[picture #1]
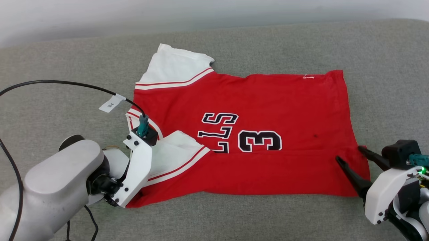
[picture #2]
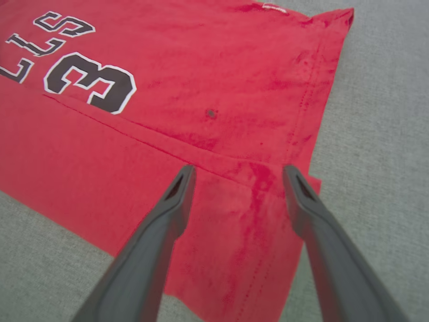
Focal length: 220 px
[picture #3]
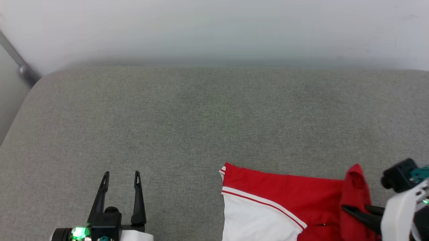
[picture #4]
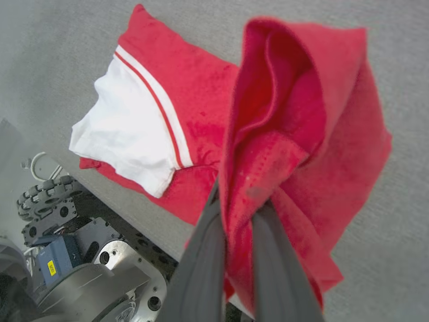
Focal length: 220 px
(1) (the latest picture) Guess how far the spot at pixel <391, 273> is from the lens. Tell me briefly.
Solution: Looks like 0.155 m.
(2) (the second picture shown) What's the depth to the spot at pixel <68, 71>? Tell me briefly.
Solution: That's 0.194 m.
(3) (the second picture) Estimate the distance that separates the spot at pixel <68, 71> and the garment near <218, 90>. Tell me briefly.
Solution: Looks like 0.131 m.
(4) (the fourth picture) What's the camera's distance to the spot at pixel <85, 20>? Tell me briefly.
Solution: The depth is 0.301 m.
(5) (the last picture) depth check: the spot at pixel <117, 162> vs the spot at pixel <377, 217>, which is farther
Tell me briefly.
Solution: The spot at pixel <117, 162> is more distant.
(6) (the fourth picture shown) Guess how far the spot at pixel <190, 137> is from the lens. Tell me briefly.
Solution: The spot at pixel <190, 137> sits about 0.211 m away.
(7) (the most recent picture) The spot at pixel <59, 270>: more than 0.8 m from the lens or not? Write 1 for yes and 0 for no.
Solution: 0
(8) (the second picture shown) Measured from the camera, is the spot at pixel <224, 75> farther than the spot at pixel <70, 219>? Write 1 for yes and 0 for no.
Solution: 1
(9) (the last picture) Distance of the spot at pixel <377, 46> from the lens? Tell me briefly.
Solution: 0.176 m or so.
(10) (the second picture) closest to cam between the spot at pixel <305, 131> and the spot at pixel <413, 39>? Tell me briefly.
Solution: The spot at pixel <305, 131>, it seems.
